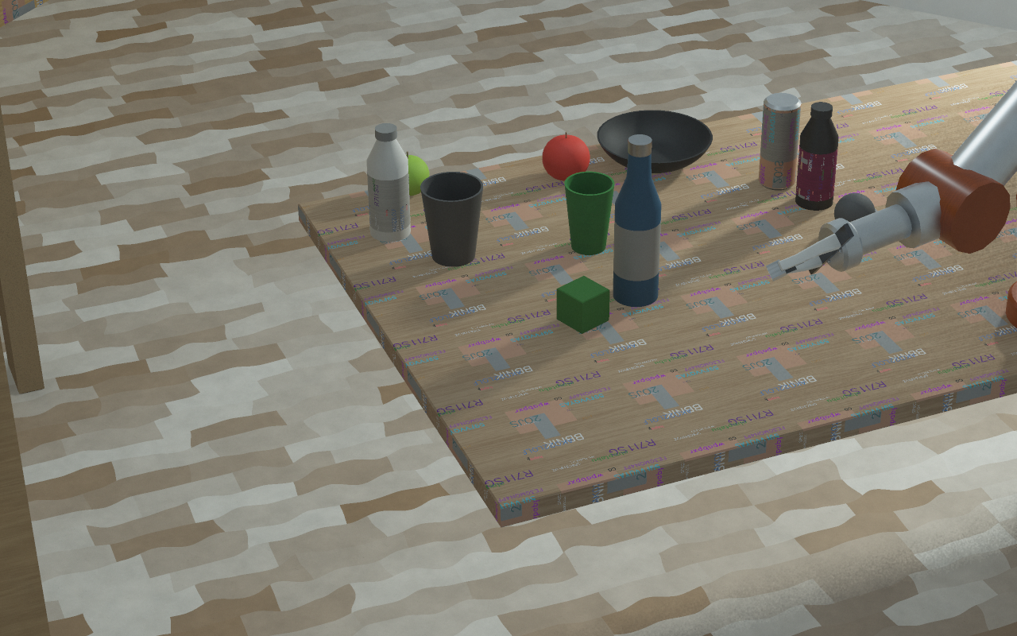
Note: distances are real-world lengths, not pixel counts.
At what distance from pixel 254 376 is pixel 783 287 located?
1684 mm

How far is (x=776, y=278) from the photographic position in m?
2.33

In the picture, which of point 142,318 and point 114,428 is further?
point 142,318

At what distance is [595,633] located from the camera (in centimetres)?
348.6

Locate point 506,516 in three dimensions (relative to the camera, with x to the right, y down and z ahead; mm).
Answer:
(-2, 227, 2339)

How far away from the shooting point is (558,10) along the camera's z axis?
5681mm

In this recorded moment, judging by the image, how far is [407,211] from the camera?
2832mm

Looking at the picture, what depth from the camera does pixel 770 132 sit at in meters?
2.91

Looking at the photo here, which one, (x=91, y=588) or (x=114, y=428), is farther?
(x=114, y=428)

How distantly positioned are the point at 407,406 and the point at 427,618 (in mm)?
642

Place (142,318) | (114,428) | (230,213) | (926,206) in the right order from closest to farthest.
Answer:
(926,206) < (114,428) < (142,318) < (230,213)

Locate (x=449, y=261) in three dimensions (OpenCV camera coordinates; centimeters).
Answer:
(-8.0, -7.7, 277.6)

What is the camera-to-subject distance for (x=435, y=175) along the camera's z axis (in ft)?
9.11

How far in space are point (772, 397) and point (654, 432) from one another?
0.548 feet

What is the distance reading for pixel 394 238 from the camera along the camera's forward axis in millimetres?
2838

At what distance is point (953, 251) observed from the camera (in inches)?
110.48

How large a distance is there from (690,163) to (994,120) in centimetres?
65.1
